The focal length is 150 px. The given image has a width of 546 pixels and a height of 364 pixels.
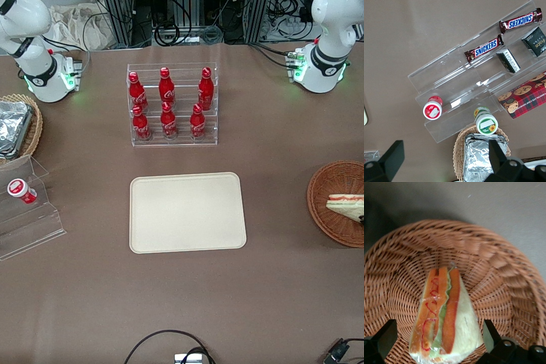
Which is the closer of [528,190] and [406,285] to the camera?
[528,190]

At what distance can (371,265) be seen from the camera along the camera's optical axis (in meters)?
0.205

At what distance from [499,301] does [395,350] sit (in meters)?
0.212

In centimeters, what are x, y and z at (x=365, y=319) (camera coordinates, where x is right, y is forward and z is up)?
(-15.0, 24.0, -7.8)

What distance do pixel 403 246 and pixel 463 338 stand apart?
141mm

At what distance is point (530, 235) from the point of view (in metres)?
0.214

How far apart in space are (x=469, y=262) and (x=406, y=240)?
9.3cm

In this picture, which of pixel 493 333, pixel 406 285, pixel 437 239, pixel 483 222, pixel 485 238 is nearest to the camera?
pixel 493 333

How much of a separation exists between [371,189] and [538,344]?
329 mm

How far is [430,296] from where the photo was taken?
17.5cm

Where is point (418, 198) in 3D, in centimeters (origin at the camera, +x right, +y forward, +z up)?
(-5.4, 21.8, 11.1)

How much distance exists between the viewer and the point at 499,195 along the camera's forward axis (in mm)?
204

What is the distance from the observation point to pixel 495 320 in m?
0.242

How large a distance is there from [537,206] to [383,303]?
288 mm

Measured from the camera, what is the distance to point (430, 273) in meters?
0.212

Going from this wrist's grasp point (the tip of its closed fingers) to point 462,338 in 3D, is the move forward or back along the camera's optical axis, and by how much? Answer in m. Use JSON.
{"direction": "back", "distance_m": 0.019}

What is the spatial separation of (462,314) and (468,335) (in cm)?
2.2

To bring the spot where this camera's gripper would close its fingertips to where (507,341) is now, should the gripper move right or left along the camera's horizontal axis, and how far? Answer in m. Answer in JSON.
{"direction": "right", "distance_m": 0.053}

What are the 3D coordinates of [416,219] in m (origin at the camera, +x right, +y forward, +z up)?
(-0.059, 0.227, 0.082)

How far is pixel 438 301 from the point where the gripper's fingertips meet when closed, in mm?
23

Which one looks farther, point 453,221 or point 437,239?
point 437,239

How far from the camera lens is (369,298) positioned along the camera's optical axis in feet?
0.777

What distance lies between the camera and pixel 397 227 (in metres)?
0.234

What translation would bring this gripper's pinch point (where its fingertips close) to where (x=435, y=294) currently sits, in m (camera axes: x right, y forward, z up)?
(-0.008, 0.012, 0.029)

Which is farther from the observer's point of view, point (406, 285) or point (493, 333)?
point (406, 285)

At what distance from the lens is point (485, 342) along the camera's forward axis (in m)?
0.136

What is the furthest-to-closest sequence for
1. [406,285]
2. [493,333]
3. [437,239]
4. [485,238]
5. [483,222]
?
[406,285] > [483,222] > [437,239] > [485,238] > [493,333]
